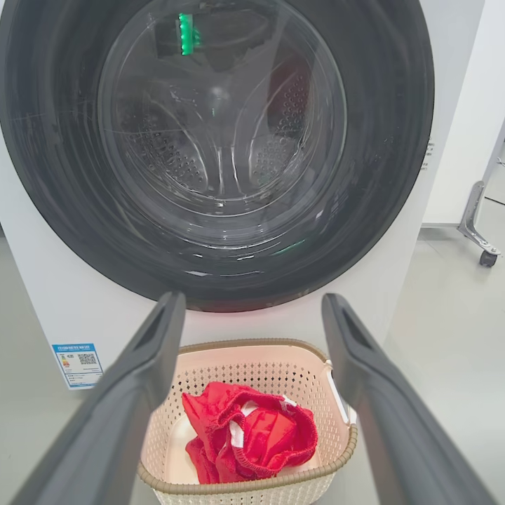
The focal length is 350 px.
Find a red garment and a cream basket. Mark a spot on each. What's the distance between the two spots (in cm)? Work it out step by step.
Red garment: at (257, 437), depth ≈ 41.6 cm
Cream basket: at (283, 367), depth ≈ 55.7 cm
Difference across the image ≈ 5.3 cm
Depth difference = 55.7 − 41.6 = 14.1 cm
Straight-line distance = √(difference across the image² + depth difference²) = √(5.3² + 14.1²) = 15.1 cm
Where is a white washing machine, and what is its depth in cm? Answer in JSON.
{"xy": [198, 130], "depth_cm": 44.4}
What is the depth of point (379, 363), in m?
0.08
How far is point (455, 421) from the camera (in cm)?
58.6
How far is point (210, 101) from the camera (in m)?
0.43
